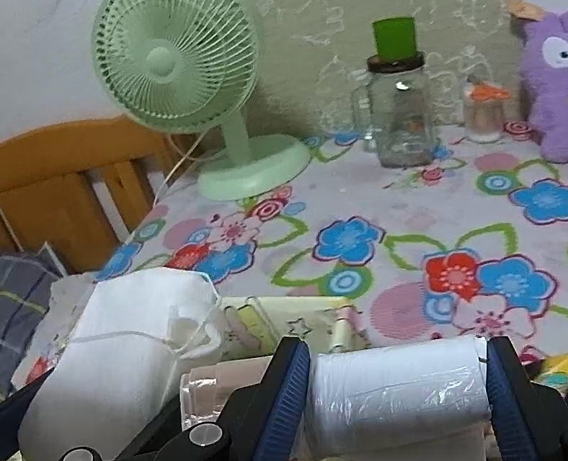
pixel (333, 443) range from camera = 10.6 centimeters
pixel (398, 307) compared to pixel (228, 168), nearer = pixel (398, 307)
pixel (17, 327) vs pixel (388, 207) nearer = pixel (388, 207)
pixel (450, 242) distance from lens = 40.2 centimeters
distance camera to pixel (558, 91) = 44.6 centimeters
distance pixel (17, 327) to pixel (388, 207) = 81.7 centimeters
